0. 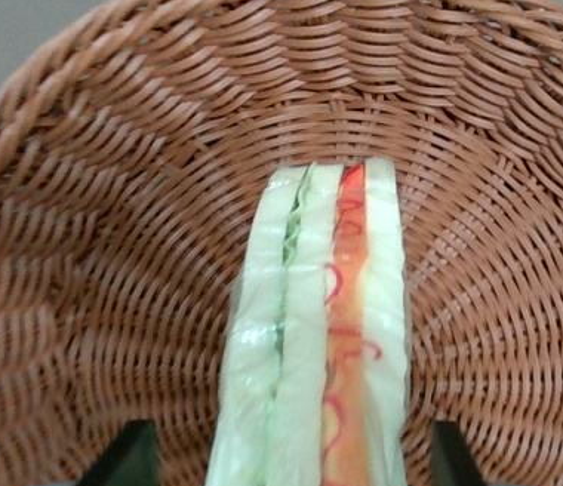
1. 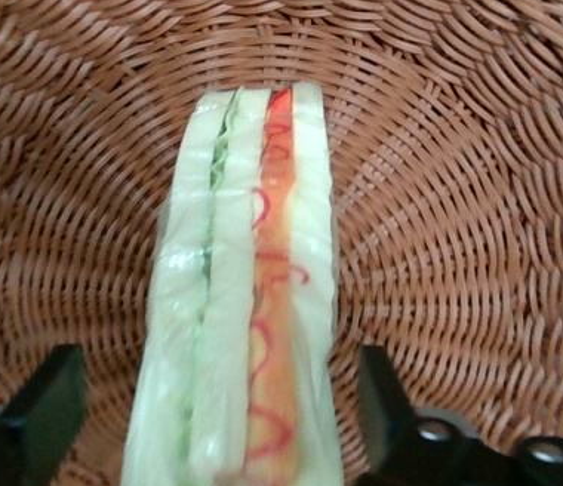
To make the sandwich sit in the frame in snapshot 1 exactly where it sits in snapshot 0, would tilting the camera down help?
no
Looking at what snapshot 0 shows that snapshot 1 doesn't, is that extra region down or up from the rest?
up
